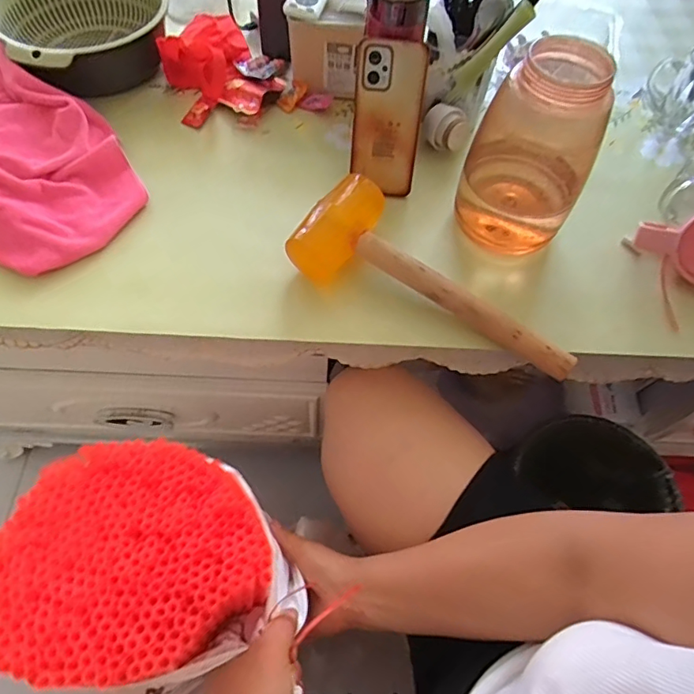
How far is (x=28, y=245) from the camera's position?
54.9cm

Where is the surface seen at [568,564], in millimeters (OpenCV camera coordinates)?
(162, 159, 375)

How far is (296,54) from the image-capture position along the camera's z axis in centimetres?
68.8

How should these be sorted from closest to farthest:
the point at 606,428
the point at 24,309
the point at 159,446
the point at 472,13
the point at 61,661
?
the point at 61,661
the point at 159,446
the point at 24,309
the point at 472,13
the point at 606,428

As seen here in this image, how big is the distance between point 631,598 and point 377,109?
0.52 meters

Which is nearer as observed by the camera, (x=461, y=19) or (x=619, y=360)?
(x=619, y=360)

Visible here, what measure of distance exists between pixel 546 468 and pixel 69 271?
25.81 inches

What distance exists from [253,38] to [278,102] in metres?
0.16

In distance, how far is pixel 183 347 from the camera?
0.55 metres

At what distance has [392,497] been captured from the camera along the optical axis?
20.76 inches

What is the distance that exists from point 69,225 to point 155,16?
0.34 metres

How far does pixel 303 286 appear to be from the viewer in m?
0.56

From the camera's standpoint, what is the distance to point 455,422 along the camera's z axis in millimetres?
563

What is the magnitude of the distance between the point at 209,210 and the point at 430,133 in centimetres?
30.4

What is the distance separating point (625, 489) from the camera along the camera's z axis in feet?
2.35

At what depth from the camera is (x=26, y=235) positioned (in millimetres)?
551

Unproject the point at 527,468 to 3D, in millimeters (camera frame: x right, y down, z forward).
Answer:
(255, 171, 724)

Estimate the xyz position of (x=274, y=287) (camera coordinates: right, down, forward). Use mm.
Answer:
(-79, -64, 559)

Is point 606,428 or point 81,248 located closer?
point 81,248

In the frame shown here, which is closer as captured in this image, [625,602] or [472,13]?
[625,602]

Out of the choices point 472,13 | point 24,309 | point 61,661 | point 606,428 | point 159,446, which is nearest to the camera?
point 61,661

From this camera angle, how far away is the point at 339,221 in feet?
1.79

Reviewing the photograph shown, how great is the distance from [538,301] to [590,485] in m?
0.32
